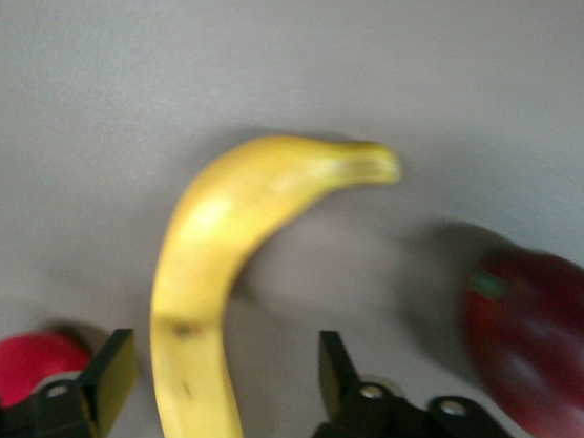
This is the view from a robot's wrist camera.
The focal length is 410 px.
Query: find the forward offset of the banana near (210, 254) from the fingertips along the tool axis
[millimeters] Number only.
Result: 9
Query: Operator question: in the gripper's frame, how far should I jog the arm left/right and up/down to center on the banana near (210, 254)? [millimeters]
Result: 7 left, 41 up
